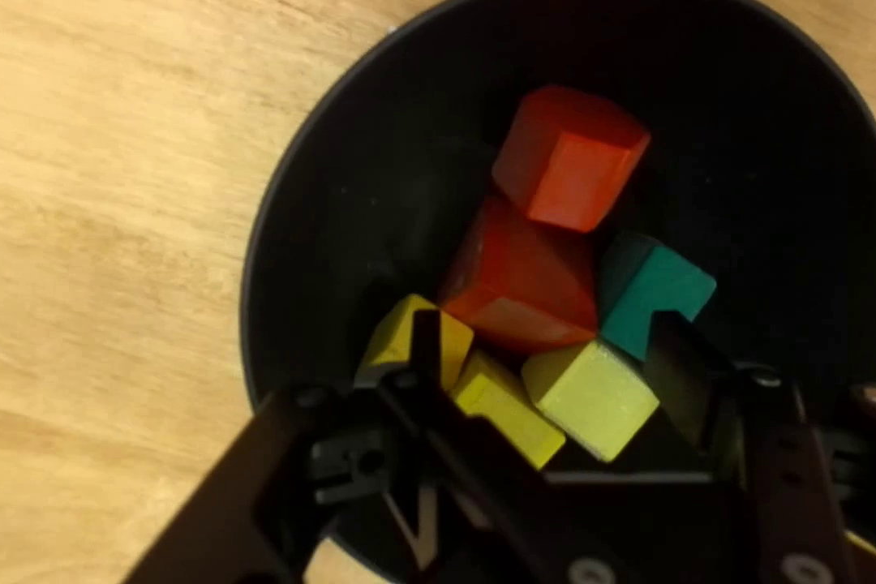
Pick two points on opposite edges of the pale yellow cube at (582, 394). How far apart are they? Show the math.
True span ≈ 2.8 cm
Opposite edges: (556, 426), (616, 355)
Span in the image = √((616 - 556)² + (426 - 355)²) = 93 px
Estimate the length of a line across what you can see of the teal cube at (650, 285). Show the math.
True span ≈ 3.2 cm
Opposite edges: (610, 344), (674, 251)
Span in the image = √((674 - 610)² + (344 - 251)²) = 113 px
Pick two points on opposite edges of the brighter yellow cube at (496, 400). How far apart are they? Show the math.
True span ≈ 3.8 cm
Opposite edges: (461, 373), (560, 448)
Span in the image = √((560 - 461)² + (448 - 373)²) = 124 px
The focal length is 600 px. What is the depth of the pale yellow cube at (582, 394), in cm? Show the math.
Distance = focal length × true span / span in the image = 600 × 2.8 / 93 = 18.1 cm
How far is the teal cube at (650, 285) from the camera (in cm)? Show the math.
Distance = focal length × true span / span in the image = 600 × 3.2 / 113 = 17.0 cm
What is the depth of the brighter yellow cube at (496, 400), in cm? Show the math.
Distance = focal length × true span / span in the image = 600 × 3.8 / 124 = 18.4 cm
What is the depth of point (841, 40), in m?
0.203
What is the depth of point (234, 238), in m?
0.197
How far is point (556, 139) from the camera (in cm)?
15.4
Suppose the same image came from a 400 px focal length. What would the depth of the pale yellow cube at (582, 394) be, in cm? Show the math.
Distance = focal length × true span / span in the image = 400 × 2.8 / 93 = 12.0 cm
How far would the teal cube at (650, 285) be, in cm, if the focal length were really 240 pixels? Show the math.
Distance = focal length × true span / span in the image = 240 × 3.2 / 113 = 6.8 cm
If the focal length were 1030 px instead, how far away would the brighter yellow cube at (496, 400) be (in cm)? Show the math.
Distance = focal length × true span / span in the image = 1030 × 3.8 / 124 = 31.6 cm
